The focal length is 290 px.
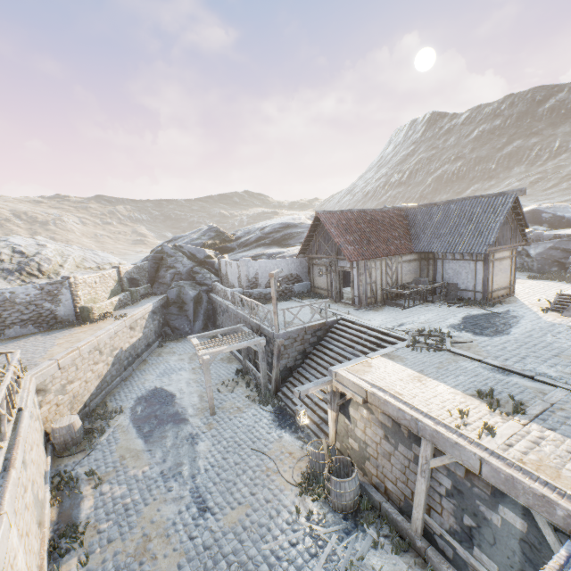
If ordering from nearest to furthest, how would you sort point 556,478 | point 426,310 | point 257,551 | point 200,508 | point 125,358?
point 556,478, point 257,551, point 200,508, point 426,310, point 125,358

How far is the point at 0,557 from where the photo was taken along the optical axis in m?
4.75

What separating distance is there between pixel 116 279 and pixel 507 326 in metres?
26.8

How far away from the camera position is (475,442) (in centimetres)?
613

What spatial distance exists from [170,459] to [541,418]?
11698 millimetres

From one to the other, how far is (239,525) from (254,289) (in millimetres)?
14343

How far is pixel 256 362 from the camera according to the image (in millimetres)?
16625

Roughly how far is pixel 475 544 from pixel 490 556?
0.29 meters

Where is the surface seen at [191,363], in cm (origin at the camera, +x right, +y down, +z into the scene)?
(-634, 526, 1923)

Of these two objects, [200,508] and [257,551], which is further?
[200,508]

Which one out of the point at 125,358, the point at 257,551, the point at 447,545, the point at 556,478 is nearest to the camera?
the point at 556,478

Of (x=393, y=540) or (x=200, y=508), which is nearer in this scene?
(x=393, y=540)

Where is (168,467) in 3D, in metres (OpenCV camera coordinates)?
(-4.30, 6.69, 10.46)

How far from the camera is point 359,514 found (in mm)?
8195

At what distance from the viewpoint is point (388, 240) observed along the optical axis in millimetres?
18484

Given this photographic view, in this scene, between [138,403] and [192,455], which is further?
[138,403]

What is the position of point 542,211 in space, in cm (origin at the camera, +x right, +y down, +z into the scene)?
(2813, -804, 3120)

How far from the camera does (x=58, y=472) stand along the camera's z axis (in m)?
10.7

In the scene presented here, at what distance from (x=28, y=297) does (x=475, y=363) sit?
23.6 metres

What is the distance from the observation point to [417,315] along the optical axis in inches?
594

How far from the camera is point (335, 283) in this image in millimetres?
18719

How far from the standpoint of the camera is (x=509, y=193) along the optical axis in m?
15.5

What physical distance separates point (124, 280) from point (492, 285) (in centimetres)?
2724
